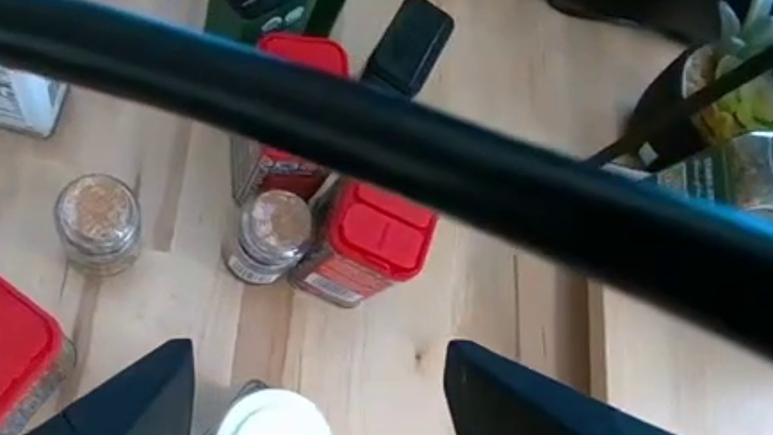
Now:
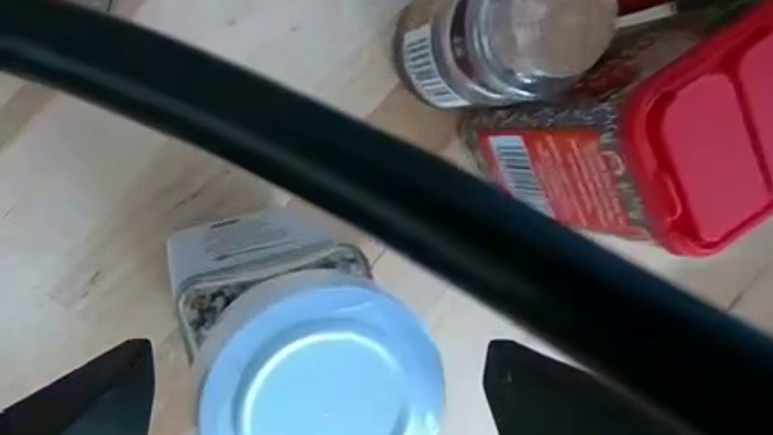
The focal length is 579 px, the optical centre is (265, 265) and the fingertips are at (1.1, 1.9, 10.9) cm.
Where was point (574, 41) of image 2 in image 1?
[293, 226]
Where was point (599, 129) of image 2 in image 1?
[332, 253]
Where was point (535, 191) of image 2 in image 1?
[342, 290]
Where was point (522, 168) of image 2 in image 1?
[328, 284]
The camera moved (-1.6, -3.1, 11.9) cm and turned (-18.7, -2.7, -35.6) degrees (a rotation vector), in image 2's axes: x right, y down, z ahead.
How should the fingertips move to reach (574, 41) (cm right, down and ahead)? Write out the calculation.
Match in image 1: (293, 226)
Lens distortion: small
Without the rotation = (293, 226) rotated by (18.7, 2.7, 35.6) degrees = (401, 72)
Disparity in x = 401 − 574 = -173 px
Pixels from centre = 401 − 265 = 136 px
Depth = (focal length × move right − pixels from centre × move ahead) / disparity = (579 × (-1.6) − 136 × 11.9) / (-173) = (-926.4 − 1618.4) / (-173) = -2544.8 / (-173) = 14.7 cm
Right of the camera = (x − centre x) × depth / focal length = (574 − 265) × 14.7 / 579 = 7.8 cm
Down from the camera = (y − centre y) × depth / focal length = (41 − 265) × 14.7 / 579 = -5.7 cm
Offset = (right, down, depth) − fingertips = (7.8, -5.7, 14.7) − (1.1, 1.9, 10.9) = (6.7, -7.6, 3.8) cm
Between the fingers? no
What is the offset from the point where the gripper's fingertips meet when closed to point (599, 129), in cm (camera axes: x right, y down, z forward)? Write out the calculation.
Match in image 1: (332, 253)
Lens distortion: small
Without the rotation = (332, 253) rotated by (18.7, 2.7, 35.6) degrees = (416, 121)
Disparity in x = 416 − 599 = -183 px
Pixels from centre = 416 − 265 = 151 px
Depth = (focal length × move right − pixels from centre × move ahead) / disparity = (579 × (-1.6) − 151 × 11.9) / (-183) = (-926.4 − 1796.9) / (-183) = -2723.3 / (-183) = 14.9 cm
Right of the camera = (x − centre x) × depth / focal length = (599 − 265) × 14.9 / 579 = 8.6 cm
Down from the camera = (y − centre y) × depth / focal length = (129 − 265) × 14.9 / 579 = -3.5 cm
Offset = (right, down, depth) − fingertips = (8.6, -3.5, 14.9) − (1.1, 1.9, 10.9) = (7.5, -5.4, 4.0) cm
Between the fingers? no
